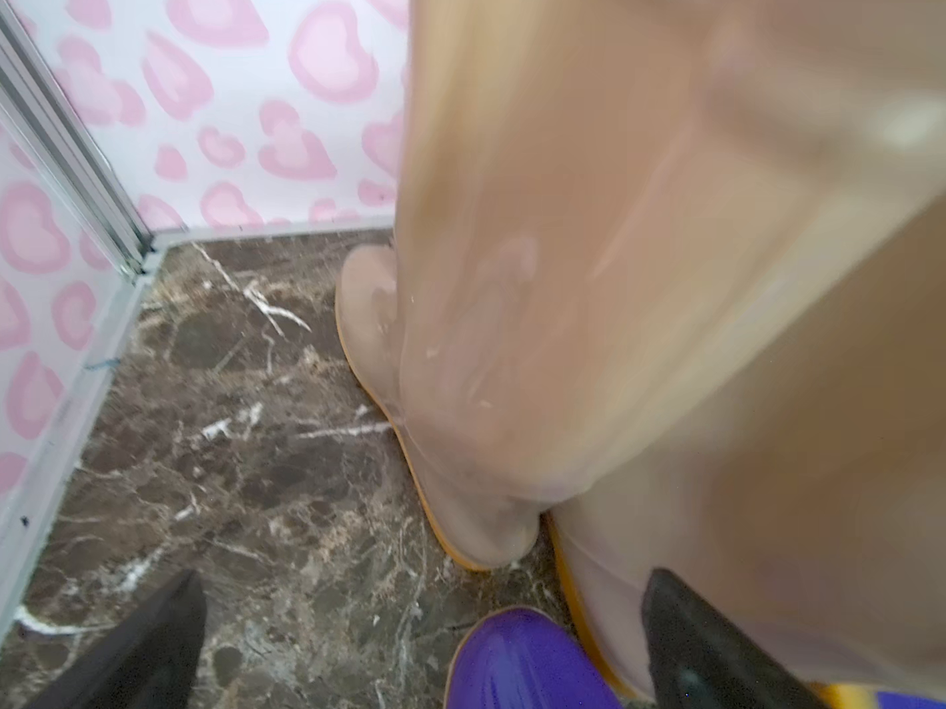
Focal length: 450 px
(1) what in-plane offset gets the end effector aligned with the purple rain boot at pixel (x=526, y=685) in the wrist cam view
Roughly is fine. Tell me briefly.
Solution: 0.05 metres right and 0.12 metres down.
(2) If I'm looking through this camera, how far away is the purple rain boot at pixel (x=526, y=685)? Roughly is fine. Tell me briefly.
Solution: The camera is 0.19 metres from the purple rain boot at pixel (x=526, y=685).
